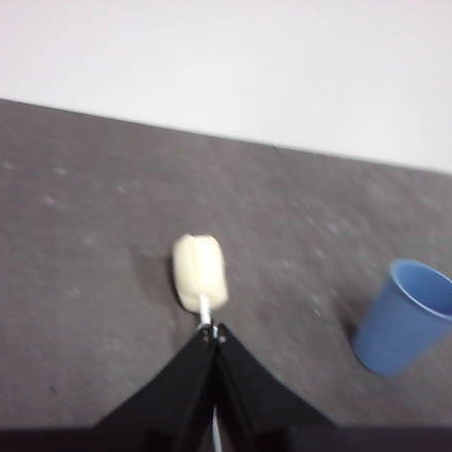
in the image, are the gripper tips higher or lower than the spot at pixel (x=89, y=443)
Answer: Higher.
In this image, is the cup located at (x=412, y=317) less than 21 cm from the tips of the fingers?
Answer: No.
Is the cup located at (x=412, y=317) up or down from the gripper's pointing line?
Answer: Down.
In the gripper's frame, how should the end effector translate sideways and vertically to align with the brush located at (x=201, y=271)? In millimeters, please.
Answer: Left: 12 mm, then down: 113 mm.
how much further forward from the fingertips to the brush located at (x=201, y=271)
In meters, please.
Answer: 0.306 m.
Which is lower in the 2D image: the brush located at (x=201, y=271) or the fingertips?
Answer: The fingertips.
